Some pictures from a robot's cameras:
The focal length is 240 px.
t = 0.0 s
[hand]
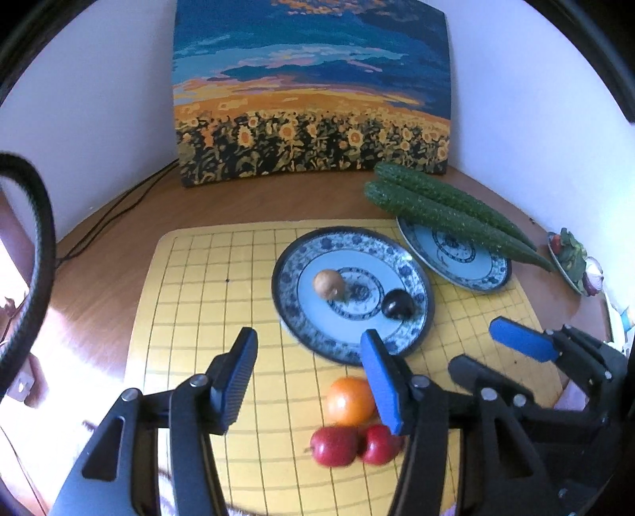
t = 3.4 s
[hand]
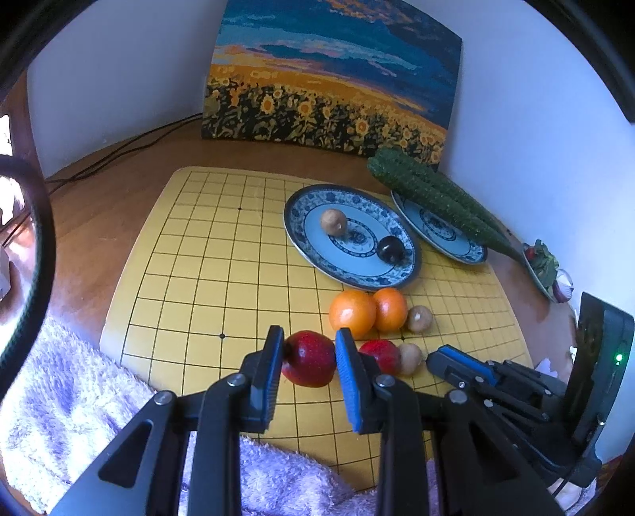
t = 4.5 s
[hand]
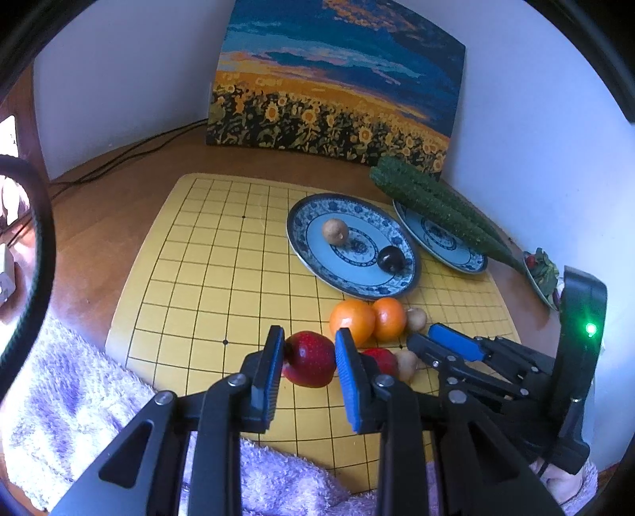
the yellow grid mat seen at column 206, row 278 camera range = 18.6 centimetres
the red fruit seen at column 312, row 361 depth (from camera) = 11.6 centimetres
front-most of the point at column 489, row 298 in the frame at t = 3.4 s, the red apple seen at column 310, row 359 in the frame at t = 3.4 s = the red apple seen at column 310, row 359 in the frame at t = 3.4 s
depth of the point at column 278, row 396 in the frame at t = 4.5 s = 14.4 centimetres
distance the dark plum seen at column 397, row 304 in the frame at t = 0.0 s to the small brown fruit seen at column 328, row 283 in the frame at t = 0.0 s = 6.0 centimetres
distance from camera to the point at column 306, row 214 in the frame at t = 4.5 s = 25.7 centimetres
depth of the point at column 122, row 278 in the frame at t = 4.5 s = 16.4 centimetres
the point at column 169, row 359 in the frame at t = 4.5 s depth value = 13.8 centimetres
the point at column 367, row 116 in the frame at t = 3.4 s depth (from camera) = 36.9 centimetres
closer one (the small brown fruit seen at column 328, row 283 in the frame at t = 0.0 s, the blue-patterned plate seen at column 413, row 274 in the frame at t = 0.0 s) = the small brown fruit
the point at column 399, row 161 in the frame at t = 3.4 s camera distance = 31.6 centimetres
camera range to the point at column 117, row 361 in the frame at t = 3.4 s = 11.8 centimetres
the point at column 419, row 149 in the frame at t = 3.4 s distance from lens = 42.9 centimetres
